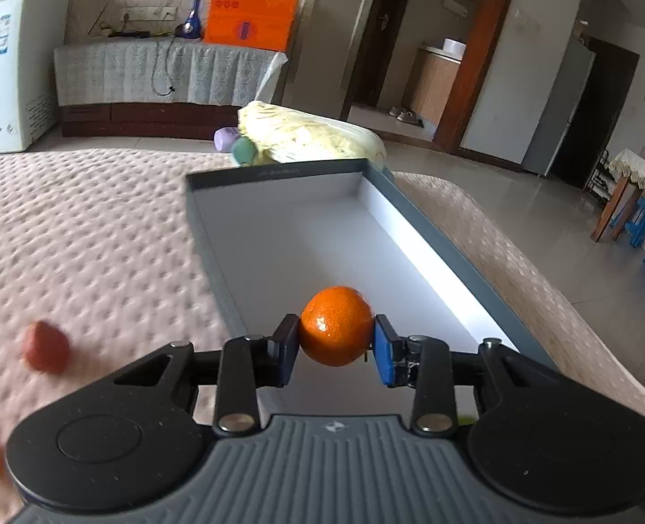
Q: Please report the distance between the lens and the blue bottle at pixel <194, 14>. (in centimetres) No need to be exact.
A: 131 cm
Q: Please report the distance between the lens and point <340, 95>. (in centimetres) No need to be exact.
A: 192 cm
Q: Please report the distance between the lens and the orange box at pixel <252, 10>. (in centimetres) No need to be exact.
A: 118 cm
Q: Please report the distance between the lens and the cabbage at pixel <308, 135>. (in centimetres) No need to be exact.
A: 36 cm
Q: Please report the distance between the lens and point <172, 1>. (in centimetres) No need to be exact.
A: 131 cm
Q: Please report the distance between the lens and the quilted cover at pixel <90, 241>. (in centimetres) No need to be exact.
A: 25 cm
